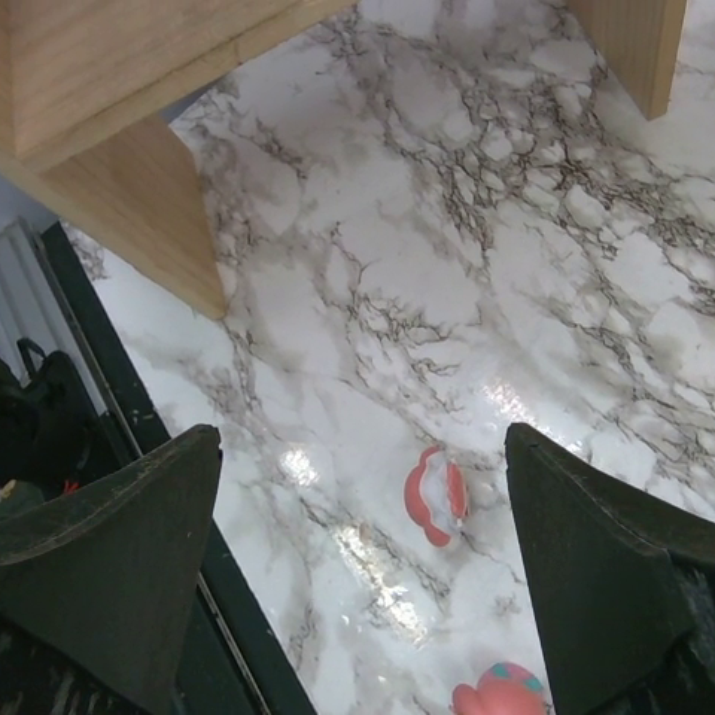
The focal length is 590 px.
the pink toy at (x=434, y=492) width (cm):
3.7
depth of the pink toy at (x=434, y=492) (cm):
34.2
